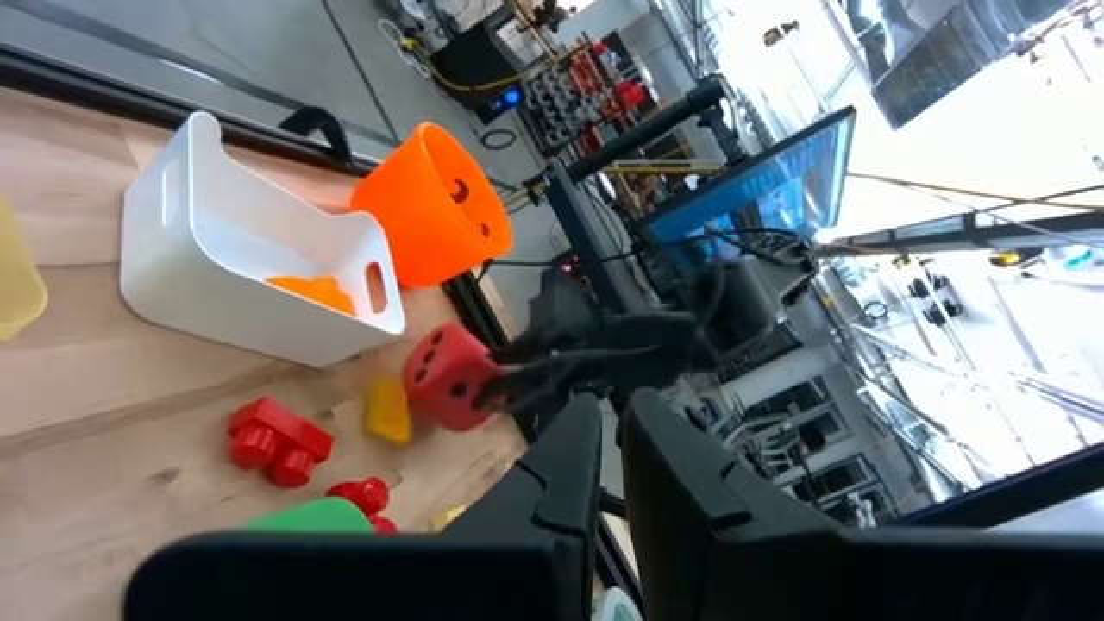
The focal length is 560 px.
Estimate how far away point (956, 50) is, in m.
3.205
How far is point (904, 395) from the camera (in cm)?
452.5
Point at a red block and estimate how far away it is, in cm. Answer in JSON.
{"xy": [278, 442], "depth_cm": 38.2}
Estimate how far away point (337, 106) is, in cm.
284.7
